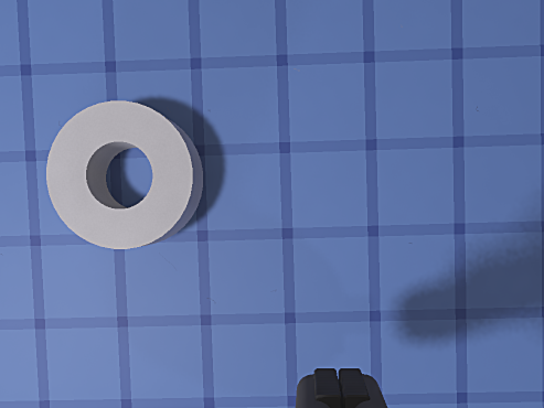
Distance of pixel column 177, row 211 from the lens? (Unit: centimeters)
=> 19.9 centimeters
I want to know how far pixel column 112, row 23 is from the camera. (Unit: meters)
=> 0.223 meters
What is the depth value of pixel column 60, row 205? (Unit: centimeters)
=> 20.4 centimeters
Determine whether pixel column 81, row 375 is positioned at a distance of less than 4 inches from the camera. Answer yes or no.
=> no
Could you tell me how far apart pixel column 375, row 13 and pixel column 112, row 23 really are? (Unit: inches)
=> 5.3 inches
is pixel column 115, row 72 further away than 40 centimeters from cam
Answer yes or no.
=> no
